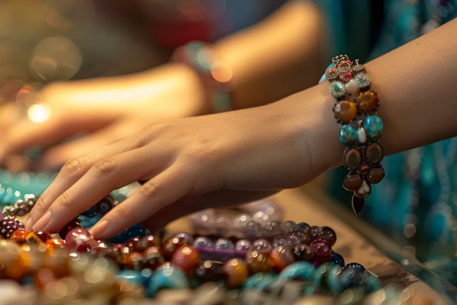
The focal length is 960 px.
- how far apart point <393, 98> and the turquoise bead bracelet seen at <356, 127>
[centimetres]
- 2.2 centimeters
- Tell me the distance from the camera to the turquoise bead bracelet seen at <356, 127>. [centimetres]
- 44.0 centimeters
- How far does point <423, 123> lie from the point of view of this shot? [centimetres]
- 44.3 centimeters
